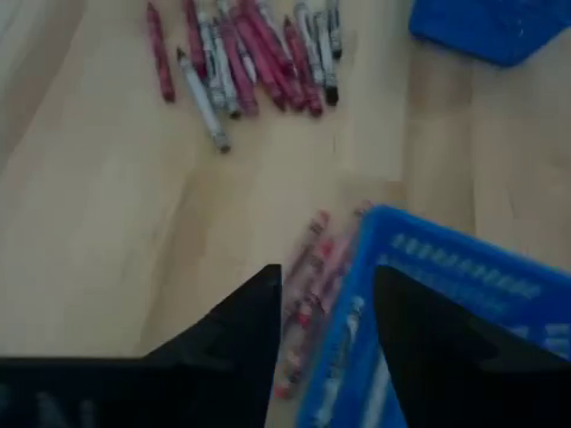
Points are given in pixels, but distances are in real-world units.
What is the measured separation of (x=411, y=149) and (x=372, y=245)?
0.101 metres

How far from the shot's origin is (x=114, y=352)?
20.2cm

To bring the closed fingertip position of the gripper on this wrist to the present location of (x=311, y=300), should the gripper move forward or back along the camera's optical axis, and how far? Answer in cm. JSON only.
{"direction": "forward", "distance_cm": 10.3}

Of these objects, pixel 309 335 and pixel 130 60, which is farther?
pixel 130 60

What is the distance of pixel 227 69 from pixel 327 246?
0.142 m

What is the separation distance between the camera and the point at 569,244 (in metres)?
0.243

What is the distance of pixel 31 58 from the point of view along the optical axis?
0.885 feet

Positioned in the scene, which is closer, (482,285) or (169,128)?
(482,285)

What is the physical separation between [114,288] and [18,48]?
191mm

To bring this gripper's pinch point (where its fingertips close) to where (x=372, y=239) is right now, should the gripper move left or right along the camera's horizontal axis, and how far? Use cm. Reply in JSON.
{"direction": "right", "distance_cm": 3.0}

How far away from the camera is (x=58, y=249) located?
22.1cm

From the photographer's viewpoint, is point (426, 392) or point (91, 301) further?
point (91, 301)

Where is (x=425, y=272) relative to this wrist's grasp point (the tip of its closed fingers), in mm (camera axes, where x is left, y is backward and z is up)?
(-63, -98, -12)

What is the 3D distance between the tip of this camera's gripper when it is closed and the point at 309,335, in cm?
10.6

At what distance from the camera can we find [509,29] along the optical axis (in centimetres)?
26.2

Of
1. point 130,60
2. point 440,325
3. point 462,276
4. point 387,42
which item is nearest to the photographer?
point 440,325

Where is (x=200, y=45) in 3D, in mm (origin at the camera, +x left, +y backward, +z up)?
(60, -275, 119)

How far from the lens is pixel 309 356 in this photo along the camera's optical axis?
20.2 cm

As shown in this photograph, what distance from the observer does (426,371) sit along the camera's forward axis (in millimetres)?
73

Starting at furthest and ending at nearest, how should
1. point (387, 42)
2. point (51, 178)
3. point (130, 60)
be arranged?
point (387, 42), point (130, 60), point (51, 178)

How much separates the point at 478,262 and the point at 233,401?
0.164 meters

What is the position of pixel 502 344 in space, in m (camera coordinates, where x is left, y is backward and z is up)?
(-0.036, -0.062, -0.022)

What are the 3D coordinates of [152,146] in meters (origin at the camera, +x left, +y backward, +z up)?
(0.085, -0.250, 0.043)

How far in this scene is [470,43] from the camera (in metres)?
0.286

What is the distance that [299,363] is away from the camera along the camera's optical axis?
20.0 cm

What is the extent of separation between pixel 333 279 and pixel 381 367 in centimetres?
5.3

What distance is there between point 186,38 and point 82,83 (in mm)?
79
